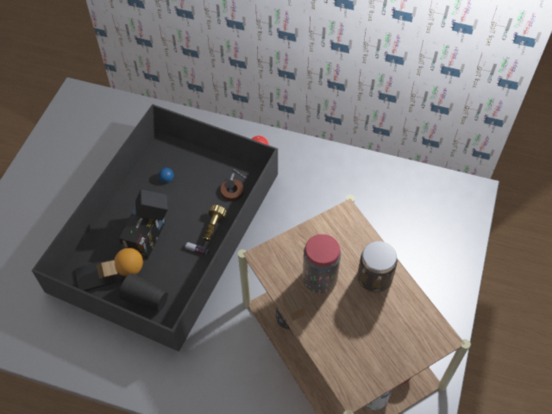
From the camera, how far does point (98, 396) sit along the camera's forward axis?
172.8cm

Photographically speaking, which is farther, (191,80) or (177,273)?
(191,80)

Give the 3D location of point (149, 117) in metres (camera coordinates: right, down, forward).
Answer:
(-0.366, -0.259, 2.087)

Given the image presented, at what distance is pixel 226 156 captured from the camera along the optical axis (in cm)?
212.4

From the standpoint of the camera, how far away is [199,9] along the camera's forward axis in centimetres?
220.4

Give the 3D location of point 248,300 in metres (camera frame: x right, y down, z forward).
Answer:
(-0.069, 0.237, 1.826)

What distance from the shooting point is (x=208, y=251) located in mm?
1928

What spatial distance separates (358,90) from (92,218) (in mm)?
913

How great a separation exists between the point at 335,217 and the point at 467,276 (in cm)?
44.9

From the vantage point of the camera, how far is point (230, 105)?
99.76 inches

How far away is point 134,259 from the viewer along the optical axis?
1.848 metres

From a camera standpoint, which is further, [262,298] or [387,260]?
[262,298]

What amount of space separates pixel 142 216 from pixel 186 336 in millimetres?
333

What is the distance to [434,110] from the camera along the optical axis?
2.245m

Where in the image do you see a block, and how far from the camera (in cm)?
[151,204], 185.3 cm

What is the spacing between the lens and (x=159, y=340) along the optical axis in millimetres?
1784

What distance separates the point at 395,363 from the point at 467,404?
1.198 m
